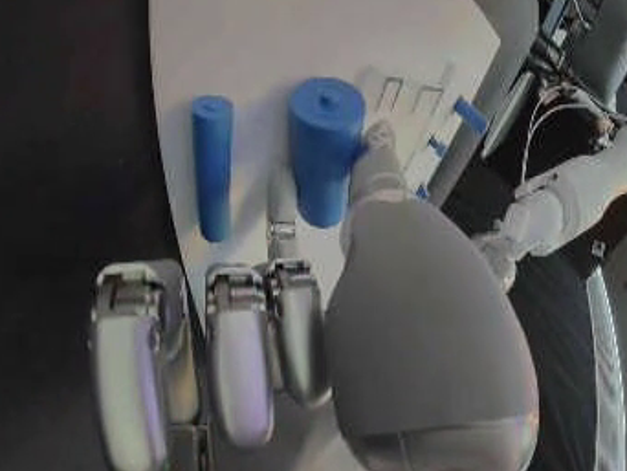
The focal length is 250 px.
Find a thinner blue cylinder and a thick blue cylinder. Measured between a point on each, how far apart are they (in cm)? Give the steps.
Thinner blue cylinder: pixel (213, 167), depth ≈ 8.1 cm
Thick blue cylinder: pixel (325, 147), depth ≈ 10.5 cm
Difference in the image plane ≈ 4.1 cm
Depth difference = 10.5 - 8.1 = 2.4 cm
Total distance = √(difference in the image plane² + depth difference²) = √(4.1² + 2.4²) = 4.8 cm
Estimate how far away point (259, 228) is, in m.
0.150
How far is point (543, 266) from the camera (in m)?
1.391
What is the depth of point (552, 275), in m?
1.365
